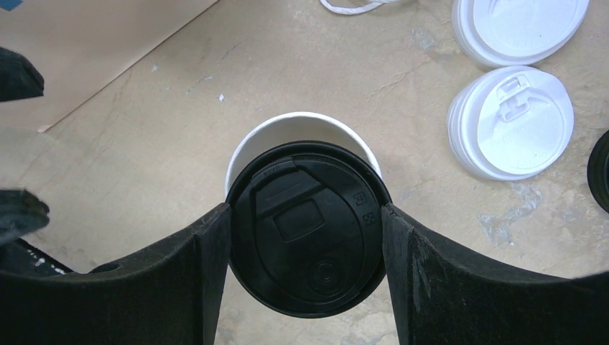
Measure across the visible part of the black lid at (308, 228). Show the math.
Physical span ≈ 8.4 cm
Opposite edges: (308, 141), (308, 317)
Span in pixels = 317 - 141 = 176 px
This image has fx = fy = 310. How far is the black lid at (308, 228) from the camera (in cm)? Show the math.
Distance = focal length · physical span / span in pixels = 310 · 8.4 / 176 = 14.8 cm
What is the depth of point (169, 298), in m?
0.08
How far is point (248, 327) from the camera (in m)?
0.30
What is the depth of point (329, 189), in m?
0.14
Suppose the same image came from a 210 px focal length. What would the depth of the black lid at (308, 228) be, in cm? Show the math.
Distance = focal length · physical span / span in pixels = 210 · 8.4 / 176 = 10.0 cm
